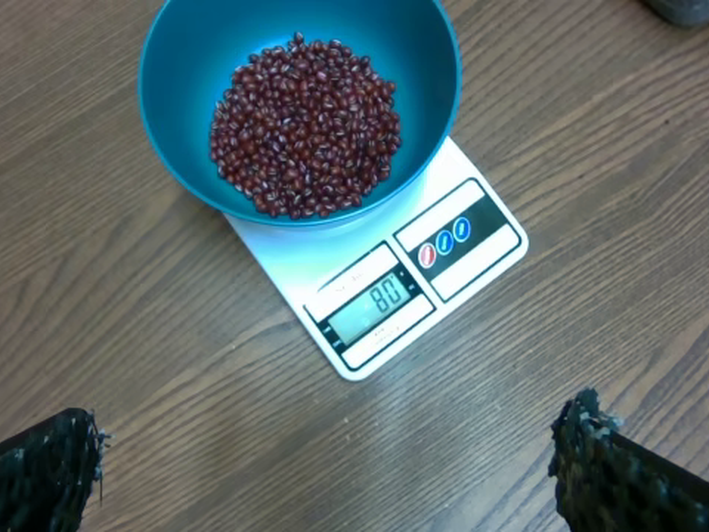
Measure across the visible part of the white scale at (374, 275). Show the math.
True span ≈ 15.0 cm
Edge pixels: (290, 302), (474, 168)
Span in pixels = √((474 − 290)² + (302 − 168)²) = 228 px
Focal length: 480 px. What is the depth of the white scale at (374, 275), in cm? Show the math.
Depth = focal length × true span / span in pixels = 480 × 15.0 / 228 = 31.6 cm
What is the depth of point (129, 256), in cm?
33.6
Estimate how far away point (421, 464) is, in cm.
30.2
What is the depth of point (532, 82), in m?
0.353
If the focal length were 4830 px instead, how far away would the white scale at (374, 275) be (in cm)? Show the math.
Depth = focal length × true span / span in pixels = 4830 × 15.0 / 228 = 317.8 cm
